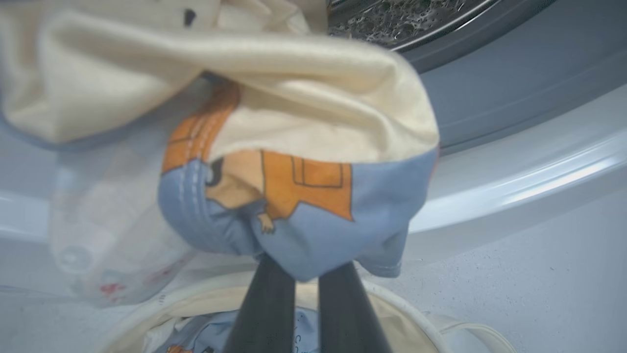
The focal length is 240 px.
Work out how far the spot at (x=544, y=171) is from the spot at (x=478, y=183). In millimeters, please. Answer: Just about 44 mm.
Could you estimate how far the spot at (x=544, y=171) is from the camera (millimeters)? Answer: It's 163 mm away.
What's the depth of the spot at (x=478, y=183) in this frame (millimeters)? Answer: 173 mm from the camera.
